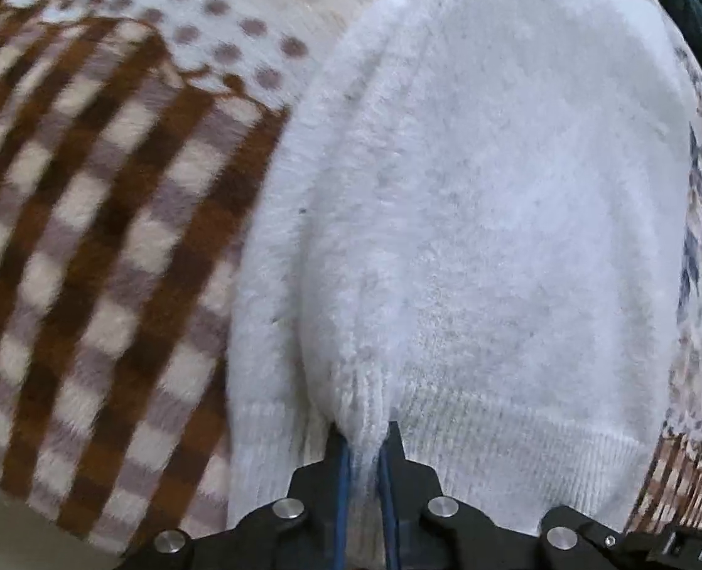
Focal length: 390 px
In this picture, how far from the camera is the fluffy white knit sweater at pixel column 483, row 207, in centimeters? Number only.
Answer: 15.0
